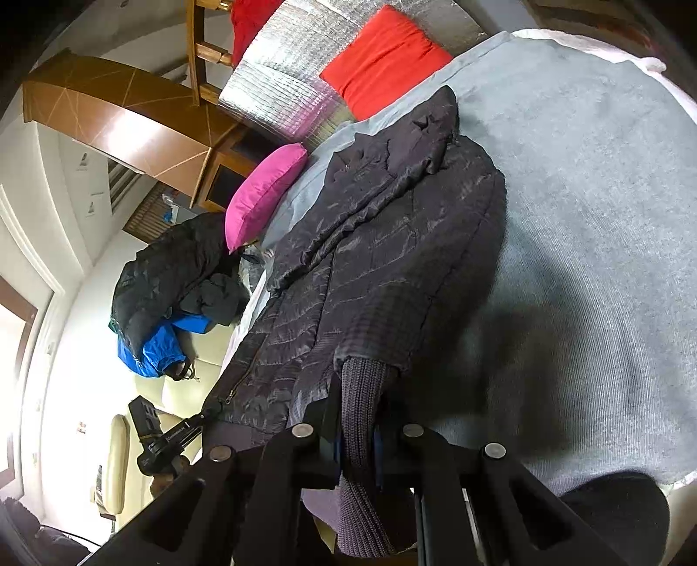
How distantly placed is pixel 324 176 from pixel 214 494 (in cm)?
75.1

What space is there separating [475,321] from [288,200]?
0.739m

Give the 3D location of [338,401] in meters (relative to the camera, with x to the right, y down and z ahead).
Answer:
(-0.005, 0.036, 0.097)

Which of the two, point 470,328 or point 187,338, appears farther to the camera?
point 187,338

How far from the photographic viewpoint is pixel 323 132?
3.278ft

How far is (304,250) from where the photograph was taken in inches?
17.35

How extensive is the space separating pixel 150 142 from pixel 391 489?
1.449 meters

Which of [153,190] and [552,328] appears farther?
[153,190]

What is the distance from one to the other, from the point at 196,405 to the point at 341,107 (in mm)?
1270

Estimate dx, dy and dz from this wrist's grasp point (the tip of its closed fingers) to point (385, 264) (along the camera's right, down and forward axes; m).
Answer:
(0.032, -0.079, 0.142)

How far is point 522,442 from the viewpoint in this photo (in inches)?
4.85

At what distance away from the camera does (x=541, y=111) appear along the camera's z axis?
18.5 centimetres

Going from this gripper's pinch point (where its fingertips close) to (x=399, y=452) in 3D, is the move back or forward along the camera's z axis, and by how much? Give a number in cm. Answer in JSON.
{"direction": "back", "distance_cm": 5.5}

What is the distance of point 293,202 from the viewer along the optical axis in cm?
76.4

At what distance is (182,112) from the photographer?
80.6 cm

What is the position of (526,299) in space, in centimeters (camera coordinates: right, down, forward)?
(12.0, -0.4, 16.1)

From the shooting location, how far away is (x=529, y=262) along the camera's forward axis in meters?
0.168

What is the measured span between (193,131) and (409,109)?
93.5 centimetres

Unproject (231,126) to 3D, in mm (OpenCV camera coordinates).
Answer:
(-546, -807, 935)

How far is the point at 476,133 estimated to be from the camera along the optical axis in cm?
26.3

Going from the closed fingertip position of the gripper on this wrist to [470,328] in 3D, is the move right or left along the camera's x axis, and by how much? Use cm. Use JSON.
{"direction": "right", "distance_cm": 8.2}

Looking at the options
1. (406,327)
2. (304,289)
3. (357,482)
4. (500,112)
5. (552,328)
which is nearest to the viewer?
(357,482)

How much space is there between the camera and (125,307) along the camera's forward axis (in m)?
0.721

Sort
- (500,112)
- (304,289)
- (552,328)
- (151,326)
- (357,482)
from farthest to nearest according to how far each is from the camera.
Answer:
1. (151,326)
2. (304,289)
3. (500,112)
4. (552,328)
5. (357,482)

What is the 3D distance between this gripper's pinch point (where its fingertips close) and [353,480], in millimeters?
57

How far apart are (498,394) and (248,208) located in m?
0.789

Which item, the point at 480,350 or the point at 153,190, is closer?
the point at 480,350
